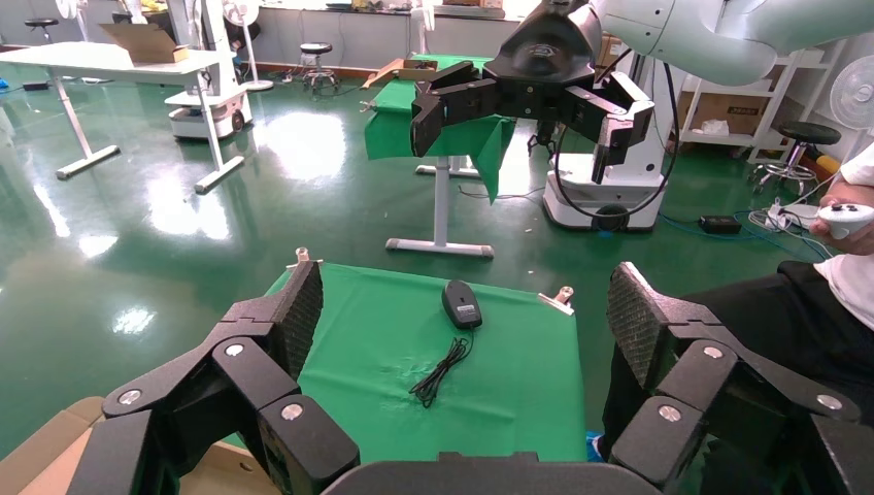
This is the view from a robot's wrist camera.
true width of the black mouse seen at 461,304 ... 6 centimeters
